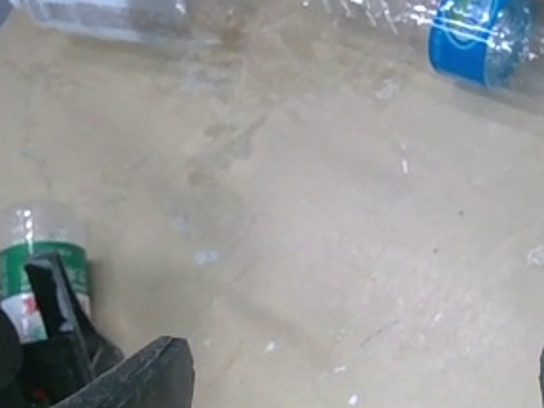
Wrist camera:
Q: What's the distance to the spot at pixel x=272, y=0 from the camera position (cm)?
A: 64
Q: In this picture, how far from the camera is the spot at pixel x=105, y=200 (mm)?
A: 666
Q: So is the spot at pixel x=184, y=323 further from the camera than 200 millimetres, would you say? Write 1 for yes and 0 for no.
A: 1
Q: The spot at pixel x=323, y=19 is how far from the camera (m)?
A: 0.61
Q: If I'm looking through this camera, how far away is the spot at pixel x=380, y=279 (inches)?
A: 21
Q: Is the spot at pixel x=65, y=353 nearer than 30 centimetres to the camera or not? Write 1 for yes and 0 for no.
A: 0
